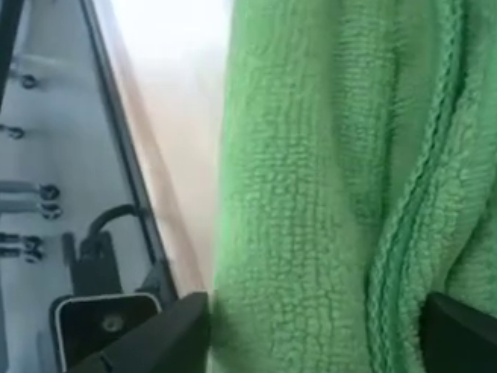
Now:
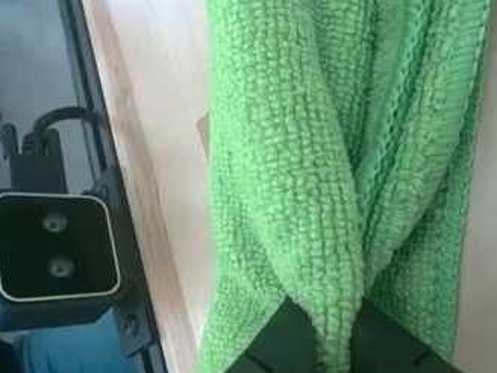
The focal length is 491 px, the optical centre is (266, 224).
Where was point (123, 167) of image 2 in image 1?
[170, 260]
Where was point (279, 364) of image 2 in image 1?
on the gripper
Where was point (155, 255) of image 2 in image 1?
hidden
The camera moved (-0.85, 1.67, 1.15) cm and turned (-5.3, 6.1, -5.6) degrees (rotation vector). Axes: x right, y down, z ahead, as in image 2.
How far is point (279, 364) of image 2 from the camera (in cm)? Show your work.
In image 1: it moves with the camera, so can't triangulate
Estimated depth ≈ 7.0 cm
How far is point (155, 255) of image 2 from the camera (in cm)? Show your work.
In image 1: hidden, so can't triangulate
Estimated depth ≈ 23.1 cm
